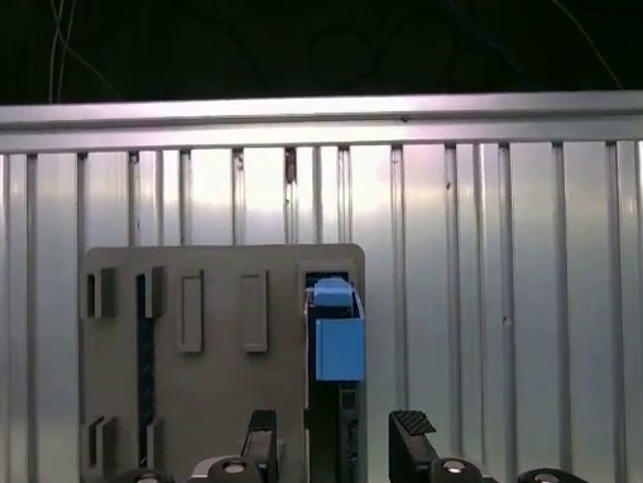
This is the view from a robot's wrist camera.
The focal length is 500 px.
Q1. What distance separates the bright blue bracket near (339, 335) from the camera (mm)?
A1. 213

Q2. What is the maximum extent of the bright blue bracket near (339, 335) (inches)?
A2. 1.7

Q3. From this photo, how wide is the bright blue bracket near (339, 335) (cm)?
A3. 2.0

